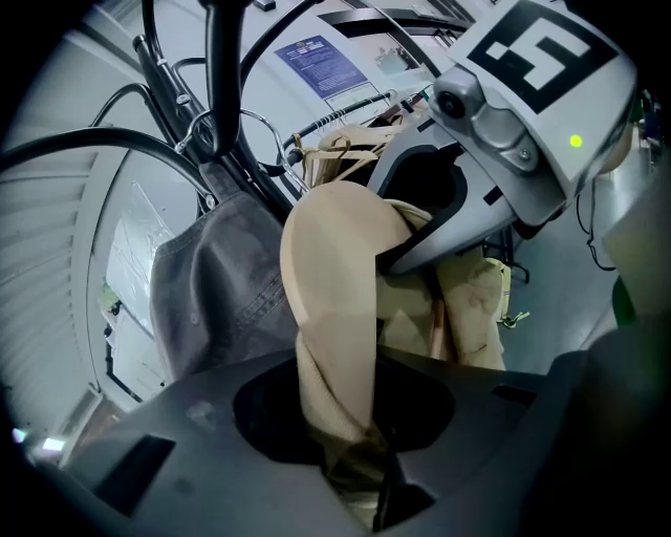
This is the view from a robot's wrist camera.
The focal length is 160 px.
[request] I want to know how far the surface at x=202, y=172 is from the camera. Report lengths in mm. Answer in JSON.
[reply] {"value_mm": 82}
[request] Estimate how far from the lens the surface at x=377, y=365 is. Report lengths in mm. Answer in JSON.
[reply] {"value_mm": 74}
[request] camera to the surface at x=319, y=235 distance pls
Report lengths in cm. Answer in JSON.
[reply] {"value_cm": 8}
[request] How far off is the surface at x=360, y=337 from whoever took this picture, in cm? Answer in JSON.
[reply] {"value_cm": 7}
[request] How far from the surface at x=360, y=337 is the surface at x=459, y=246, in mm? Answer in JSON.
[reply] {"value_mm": 75}
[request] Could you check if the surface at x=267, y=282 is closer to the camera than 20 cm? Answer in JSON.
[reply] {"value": true}
